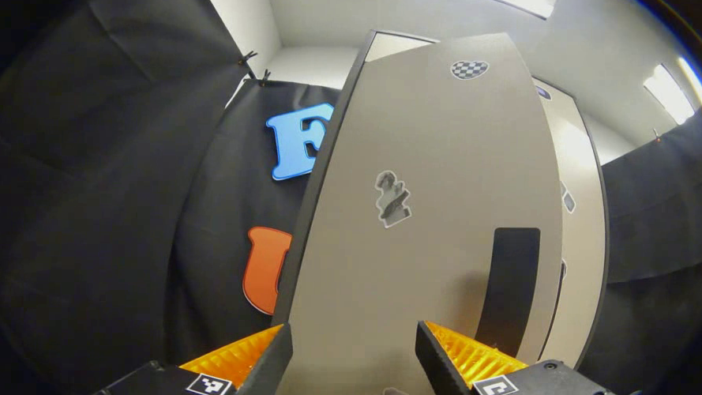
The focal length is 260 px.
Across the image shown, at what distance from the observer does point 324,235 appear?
0.26 m

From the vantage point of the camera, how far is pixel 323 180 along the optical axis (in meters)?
0.29

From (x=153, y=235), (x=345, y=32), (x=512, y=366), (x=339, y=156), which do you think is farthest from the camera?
(x=345, y=32)

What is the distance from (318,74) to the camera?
5.434 ft

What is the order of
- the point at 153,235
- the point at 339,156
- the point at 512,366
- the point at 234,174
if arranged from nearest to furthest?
the point at 512,366, the point at 339,156, the point at 153,235, the point at 234,174

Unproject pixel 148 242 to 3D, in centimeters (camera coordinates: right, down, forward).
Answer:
(-60.7, 13.5, 56.3)

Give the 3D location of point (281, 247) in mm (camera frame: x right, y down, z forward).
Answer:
(-211, 169, 727)

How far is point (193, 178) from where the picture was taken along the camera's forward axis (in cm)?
76.5

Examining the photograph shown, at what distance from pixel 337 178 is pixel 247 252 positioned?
0.58m

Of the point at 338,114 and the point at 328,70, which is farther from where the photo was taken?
the point at 328,70

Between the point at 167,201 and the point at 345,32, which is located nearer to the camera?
the point at 167,201

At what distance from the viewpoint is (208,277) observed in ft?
2.25

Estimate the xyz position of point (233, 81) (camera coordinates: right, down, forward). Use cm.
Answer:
(-49.5, -55.9, 87.5)

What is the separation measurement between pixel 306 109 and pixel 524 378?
3.233ft

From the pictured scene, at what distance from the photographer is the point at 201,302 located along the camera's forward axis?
26.09 inches

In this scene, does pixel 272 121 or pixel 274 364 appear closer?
pixel 274 364

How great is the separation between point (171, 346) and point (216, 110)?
1015 millimetres

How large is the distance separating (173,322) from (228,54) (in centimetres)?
115.8

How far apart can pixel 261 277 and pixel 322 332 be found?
55.6cm

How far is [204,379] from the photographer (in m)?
0.06

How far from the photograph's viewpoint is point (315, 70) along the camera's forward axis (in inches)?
65.74

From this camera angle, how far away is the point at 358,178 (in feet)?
0.89

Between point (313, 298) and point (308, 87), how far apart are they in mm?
1003
